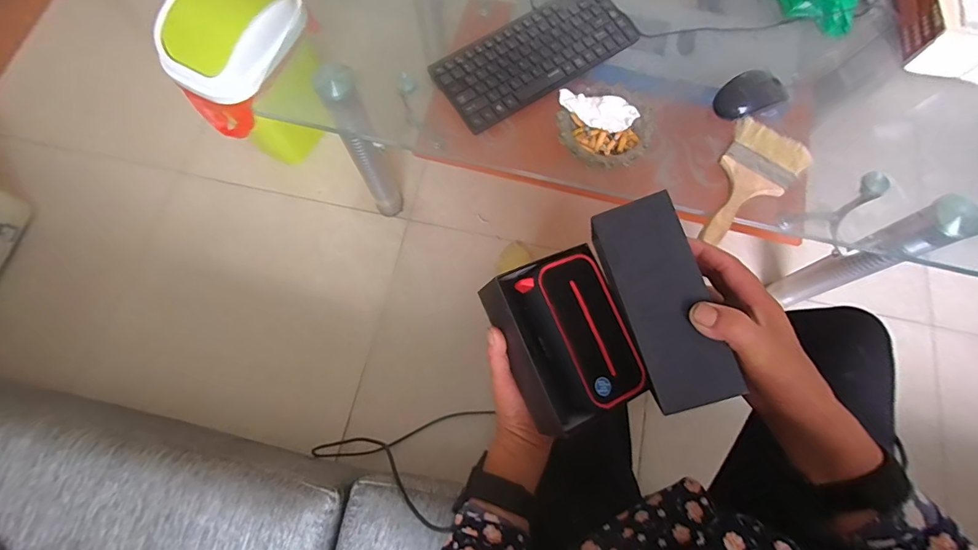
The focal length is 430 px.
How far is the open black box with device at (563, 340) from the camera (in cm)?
40.6
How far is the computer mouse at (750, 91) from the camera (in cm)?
61.8
